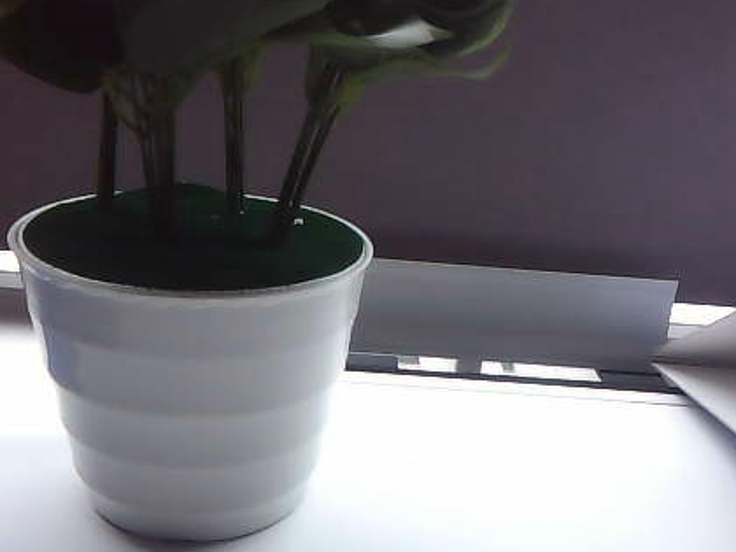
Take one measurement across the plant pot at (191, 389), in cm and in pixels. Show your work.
Real span ≈ 12.7 cm
Opposite edges: (47, 366), (338, 379)
Apparent span = √((338 - 47)² + (379 - 366)²) = 291 px
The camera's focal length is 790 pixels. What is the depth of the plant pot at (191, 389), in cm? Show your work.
Distance = focal length × real span / apparent span = 790 × 12.7 / 291 = 34.5 cm
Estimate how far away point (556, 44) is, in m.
0.588
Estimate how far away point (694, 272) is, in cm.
66.9
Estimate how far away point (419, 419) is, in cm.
50.5
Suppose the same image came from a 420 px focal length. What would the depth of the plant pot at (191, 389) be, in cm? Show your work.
Distance = focal length × real span / apparent span = 420 × 12.7 / 291 = 18.3 cm
